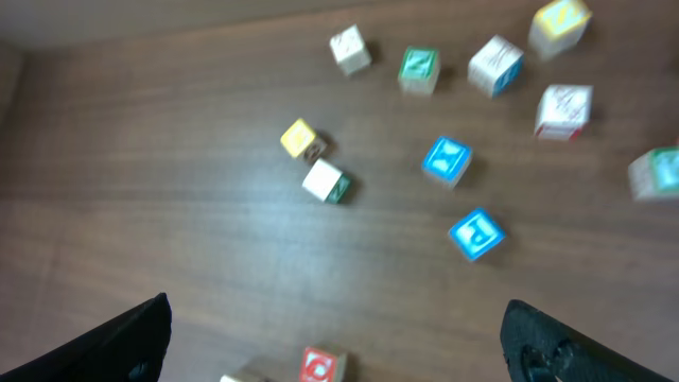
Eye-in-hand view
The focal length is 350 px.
Operator: Should someone who says the green-lettered cube @ (420, 67) appears left of the gripper in the wrist camera view be corrected? Return JSON.
Robot: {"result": "yes"}
Operator: Does a push to the left in the image carry the blue-bordered cube @ (477, 233) toward or away from the yellow cube @ (302, 142)? Return JSON.
Robot: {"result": "toward"}
Operator: Which should a helper touch first if told to work through the objects from left to right in this photo, the yellow cube @ (302, 142) or the green-lettered cube @ (420, 67)? Return JSON.
Robot: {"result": "the yellow cube"}
Operator: If a cover slid in from the right edge of the image, would the white cube @ (347, 44) be hidden after or before the blue-bordered cube @ (477, 233)? Return JSON.
Robot: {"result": "after"}
